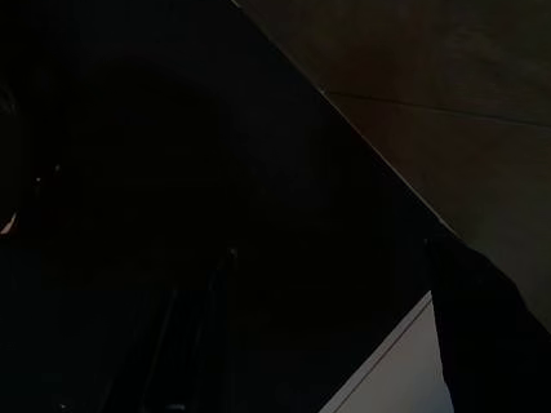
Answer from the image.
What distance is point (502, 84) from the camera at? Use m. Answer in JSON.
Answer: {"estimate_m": 0.259}
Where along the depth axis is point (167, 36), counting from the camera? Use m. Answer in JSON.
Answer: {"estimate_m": 0.594}
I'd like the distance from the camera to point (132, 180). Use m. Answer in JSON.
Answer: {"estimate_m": 0.634}
